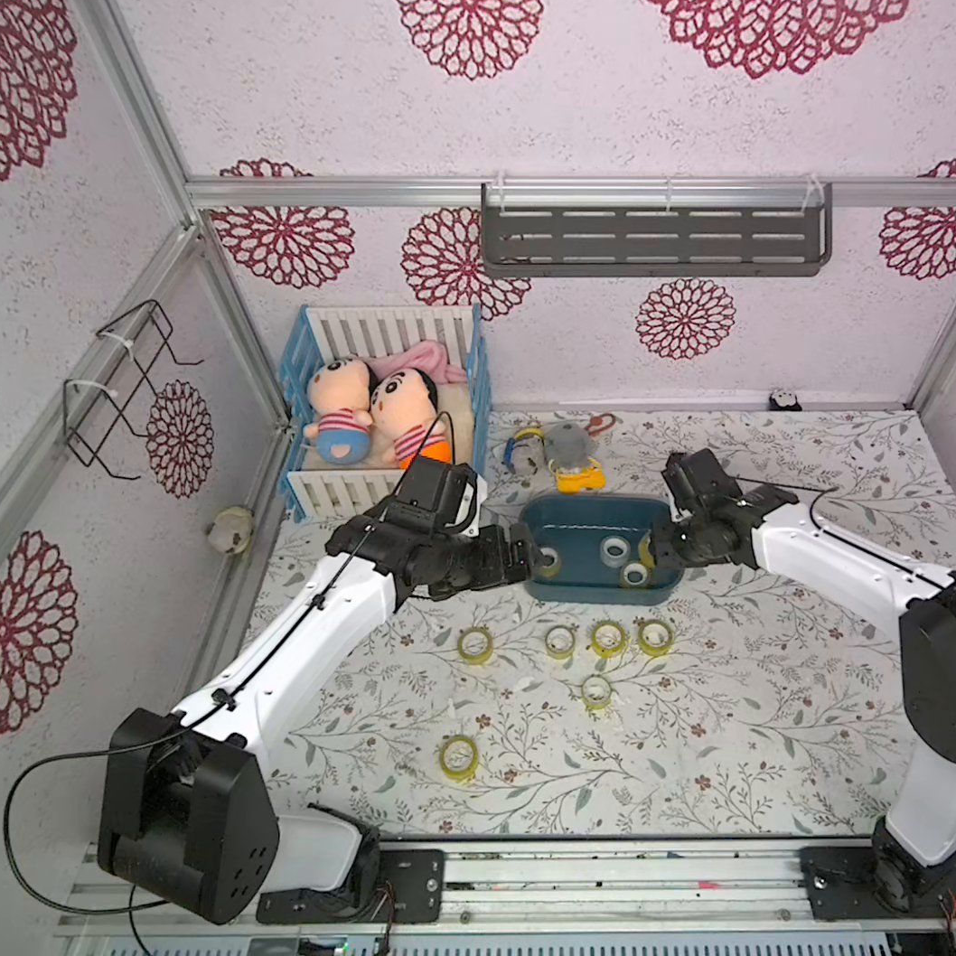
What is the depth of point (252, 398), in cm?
121.9
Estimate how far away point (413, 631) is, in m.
0.963
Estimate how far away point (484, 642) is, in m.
0.936
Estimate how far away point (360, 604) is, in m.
0.535
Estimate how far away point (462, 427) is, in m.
1.093
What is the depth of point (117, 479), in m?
0.765
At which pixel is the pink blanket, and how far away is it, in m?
(432, 357), 1.126 m
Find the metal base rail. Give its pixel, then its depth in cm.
(497, 891), 77.0 cm
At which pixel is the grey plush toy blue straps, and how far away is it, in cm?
(525, 451), 111.2 cm
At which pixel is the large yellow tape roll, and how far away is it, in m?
(475, 646), 0.945 m
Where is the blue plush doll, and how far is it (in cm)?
(341, 390), 107.4 cm
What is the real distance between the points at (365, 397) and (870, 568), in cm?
80.3
